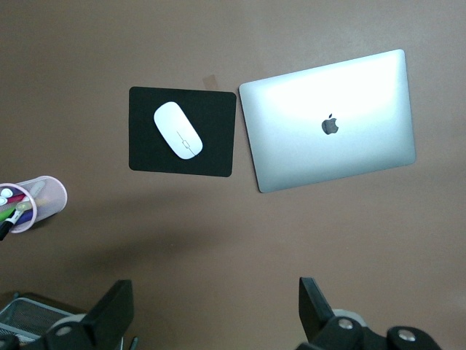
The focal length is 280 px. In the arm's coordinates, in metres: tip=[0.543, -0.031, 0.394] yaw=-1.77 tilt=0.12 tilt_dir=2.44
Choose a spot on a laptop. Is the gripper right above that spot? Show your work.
Laptop: at (330, 122)
Where the gripper would land: (241, 171)
Offset right in the image ≈ 0.168 m
Offset up in the image ≈ 0.093 m
Image right, in the arm's axes = (cos(yaw), sin(yaw)) = (cos(-1.77), sin(-1.77)) = (-0.198, -0.980)
Image up, in the arm's axes = (-sin(yaw), cos(yaw)) = (0.980, -0.198)
Move = offset right × image right + offset up × image up = 0.168 × (-0.198, -0.980) + 0.093 × (0.980, -0.198) = (0.058, -0.183) m
Target = tip + move = (0.543, -0.031) + (0.058, -0.183) = (0.601, -0.214) m
Distance to move = √(0.058² + (-0.183)²) = 0.192 m
Lined up (within 0.02 m)? 0.192 ≥ 0.02, so no
